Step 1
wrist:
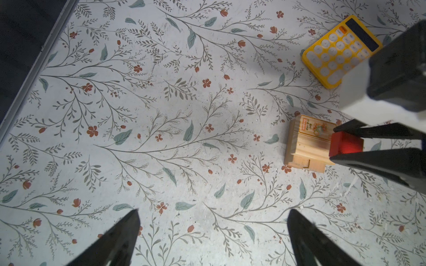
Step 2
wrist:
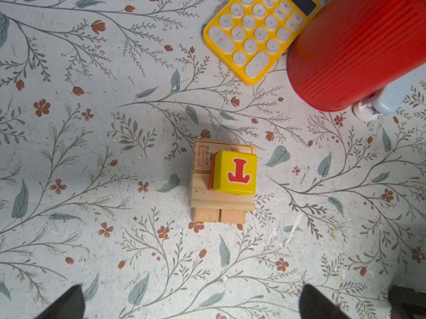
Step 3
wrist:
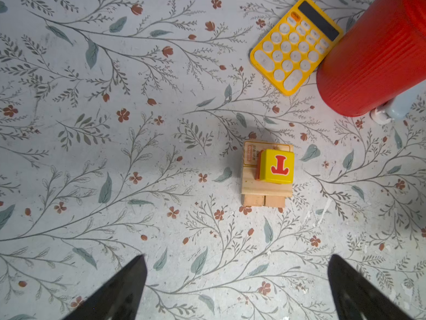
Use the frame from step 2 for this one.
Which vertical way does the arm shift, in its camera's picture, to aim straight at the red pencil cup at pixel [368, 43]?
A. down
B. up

B. up

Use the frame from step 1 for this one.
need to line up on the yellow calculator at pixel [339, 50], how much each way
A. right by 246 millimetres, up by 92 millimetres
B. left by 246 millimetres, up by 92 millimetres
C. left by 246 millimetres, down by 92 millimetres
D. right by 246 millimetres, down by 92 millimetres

A. right by 246 millimetres, up by 92 millimetres

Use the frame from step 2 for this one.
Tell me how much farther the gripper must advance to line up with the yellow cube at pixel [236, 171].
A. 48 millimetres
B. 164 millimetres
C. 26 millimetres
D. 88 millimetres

D. 88 millimetres

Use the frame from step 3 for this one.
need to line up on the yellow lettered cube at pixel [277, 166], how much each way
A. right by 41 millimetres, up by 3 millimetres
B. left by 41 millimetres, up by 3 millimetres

A. right by 41 millimetres, up by 3 millimetres

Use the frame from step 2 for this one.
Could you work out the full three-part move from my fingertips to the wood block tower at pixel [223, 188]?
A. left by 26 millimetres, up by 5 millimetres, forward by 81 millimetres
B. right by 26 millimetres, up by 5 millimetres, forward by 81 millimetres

B. right by 26 millimetres, up by 5 millimetres, forward by 81 millimetres

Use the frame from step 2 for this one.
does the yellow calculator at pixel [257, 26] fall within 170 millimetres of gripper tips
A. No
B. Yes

A. No

